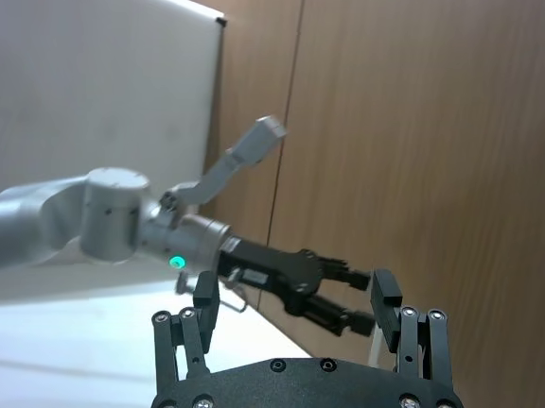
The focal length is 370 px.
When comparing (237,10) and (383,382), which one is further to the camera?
(237,10)

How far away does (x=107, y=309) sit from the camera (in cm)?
70.6

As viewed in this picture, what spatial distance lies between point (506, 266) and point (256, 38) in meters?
0.681

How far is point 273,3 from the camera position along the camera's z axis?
30.57 inches

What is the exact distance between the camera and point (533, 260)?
384 mm

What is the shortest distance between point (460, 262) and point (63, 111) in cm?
83.1

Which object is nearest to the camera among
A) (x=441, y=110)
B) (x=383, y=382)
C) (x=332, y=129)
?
(x=383, y=382)

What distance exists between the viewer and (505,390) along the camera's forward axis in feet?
1.325

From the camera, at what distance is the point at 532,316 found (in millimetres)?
383

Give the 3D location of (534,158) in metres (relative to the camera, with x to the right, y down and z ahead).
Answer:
(0.273, -0.048, 0.384)

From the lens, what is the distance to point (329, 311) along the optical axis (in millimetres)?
305

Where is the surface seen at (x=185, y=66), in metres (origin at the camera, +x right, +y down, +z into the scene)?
(-0.220, -0.351, 0.938)

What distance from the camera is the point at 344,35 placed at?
610mm

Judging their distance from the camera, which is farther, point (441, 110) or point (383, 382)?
point (441, 110)

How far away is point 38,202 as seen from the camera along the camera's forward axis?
337 millimetres

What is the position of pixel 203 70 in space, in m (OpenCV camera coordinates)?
(-0.180, -0.351, 0.966)

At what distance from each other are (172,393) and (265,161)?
0.706 meters

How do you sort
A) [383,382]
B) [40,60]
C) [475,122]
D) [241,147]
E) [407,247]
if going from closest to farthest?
[383,382] → [241,147] → [475,122] → [407,247] → [40,60]

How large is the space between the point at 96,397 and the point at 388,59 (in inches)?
24.19

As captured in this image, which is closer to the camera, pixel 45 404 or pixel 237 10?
pixel 45 404

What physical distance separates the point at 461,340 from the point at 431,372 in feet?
1.209

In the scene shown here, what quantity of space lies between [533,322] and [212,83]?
0.868m

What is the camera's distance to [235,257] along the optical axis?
1.120 ft
